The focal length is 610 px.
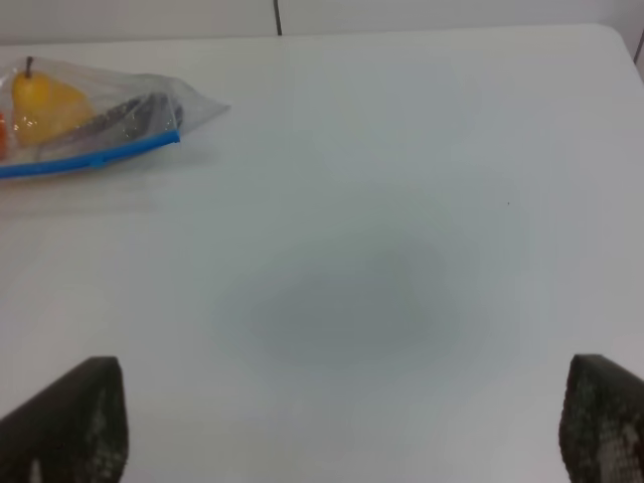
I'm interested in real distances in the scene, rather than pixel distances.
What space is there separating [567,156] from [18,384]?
43.1 centimetres

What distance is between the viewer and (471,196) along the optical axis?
47.2cm

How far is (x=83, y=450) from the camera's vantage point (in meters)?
0.104

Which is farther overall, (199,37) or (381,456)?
(199,37)

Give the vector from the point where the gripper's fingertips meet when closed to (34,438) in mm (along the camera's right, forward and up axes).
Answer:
(-44, -32, 2)

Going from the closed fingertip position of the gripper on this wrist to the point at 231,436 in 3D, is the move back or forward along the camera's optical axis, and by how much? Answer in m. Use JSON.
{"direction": "forward", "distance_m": 0.234}

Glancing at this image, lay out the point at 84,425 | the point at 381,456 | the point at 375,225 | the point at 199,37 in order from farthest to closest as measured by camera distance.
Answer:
the point at 199,37, the point at 375,225, the point at 381,456, the point at 84,425

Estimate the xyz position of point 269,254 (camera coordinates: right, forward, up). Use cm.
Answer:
(-4.0, 44.2, -0.8)

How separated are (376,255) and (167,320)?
15.1 centimetres

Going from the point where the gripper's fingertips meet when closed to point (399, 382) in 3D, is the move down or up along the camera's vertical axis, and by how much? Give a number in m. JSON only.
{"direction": "down", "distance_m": 0.055}

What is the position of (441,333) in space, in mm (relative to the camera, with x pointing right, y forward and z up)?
(75, 391, -58)

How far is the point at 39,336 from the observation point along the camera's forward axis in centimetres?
40.6

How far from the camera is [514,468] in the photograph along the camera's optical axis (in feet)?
1.095

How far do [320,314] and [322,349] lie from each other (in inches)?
1.05

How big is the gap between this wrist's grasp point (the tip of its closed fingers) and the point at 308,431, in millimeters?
246

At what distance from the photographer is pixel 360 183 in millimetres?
488

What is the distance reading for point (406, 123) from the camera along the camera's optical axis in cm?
53.8

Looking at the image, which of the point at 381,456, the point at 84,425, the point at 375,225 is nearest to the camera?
the point at 84,425

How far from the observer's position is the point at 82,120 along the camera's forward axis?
530mm

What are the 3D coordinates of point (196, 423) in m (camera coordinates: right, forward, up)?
(-0.074, 0.360, -0.106)

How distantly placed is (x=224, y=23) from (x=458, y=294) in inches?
16.18

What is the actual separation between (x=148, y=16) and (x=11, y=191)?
25.9cm

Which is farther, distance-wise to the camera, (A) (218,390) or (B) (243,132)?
(B) (243,132)

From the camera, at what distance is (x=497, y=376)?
0.370 m

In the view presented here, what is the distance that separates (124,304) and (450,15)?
0.443 meters

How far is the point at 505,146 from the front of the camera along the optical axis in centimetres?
51.0

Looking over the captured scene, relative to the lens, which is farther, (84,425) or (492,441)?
(492,441)
